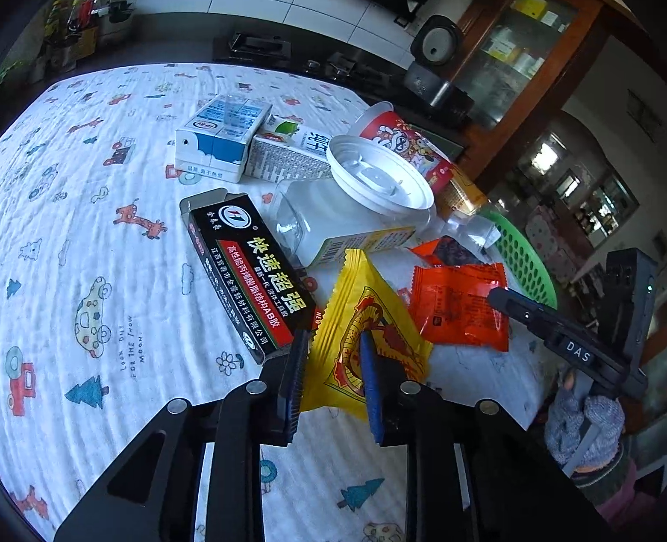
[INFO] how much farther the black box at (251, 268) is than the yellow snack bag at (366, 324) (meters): 0.031
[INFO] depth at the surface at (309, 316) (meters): 0.146
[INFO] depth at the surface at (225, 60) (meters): 0.481
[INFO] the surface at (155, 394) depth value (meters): 0.102
